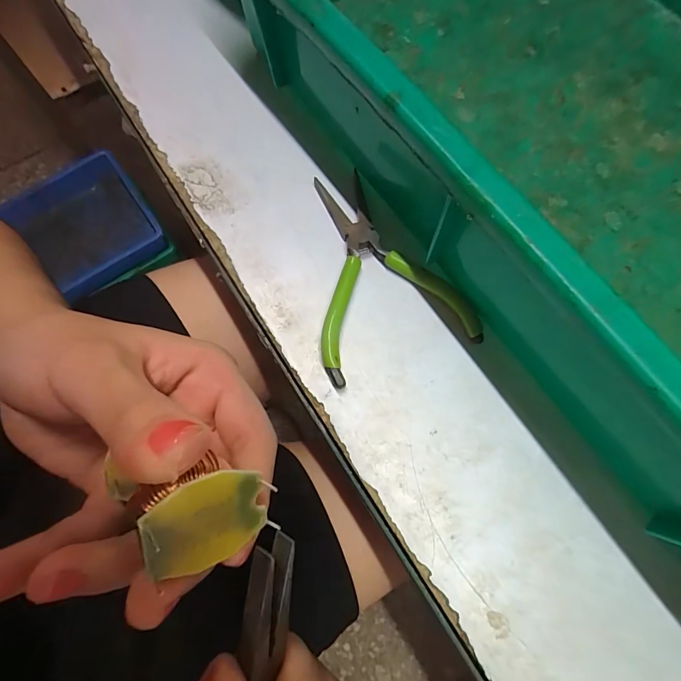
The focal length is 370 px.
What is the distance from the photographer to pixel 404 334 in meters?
0.190

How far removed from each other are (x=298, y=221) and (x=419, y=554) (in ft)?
0.581

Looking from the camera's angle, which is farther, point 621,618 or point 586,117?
point 586,117

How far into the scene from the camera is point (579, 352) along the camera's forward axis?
13.9cm

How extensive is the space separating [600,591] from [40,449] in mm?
231

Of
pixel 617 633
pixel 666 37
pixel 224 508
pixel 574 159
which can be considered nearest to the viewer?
pixel 224 508

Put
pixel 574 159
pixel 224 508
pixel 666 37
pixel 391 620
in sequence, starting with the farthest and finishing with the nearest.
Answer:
1. pixel 391 620
2. pixel 666 37
3. pixel 574 159
4. pixel 224 508

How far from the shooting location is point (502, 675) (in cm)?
14.8

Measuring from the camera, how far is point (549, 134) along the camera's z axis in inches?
8.95

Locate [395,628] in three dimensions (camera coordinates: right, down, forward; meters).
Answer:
(0.112, 0.591, 0.761)

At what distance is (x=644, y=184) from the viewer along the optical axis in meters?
0.216

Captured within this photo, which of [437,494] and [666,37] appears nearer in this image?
[437,494]

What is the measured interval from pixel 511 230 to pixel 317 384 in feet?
0.354

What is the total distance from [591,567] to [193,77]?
35.8 cm

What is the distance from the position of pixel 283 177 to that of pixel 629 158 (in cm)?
20.7

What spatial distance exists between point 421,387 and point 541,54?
241mm

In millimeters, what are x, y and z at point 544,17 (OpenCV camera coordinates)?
(141, -224, 257)

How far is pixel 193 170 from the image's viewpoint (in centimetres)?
22.1

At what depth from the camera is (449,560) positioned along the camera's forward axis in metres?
0.159

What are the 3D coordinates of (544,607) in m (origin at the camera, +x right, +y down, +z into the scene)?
(0.085, 0.111, 0.154)

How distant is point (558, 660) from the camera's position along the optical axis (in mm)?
149

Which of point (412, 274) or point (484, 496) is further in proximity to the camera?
point (412, 274)

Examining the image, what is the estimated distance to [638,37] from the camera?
254 millimetres
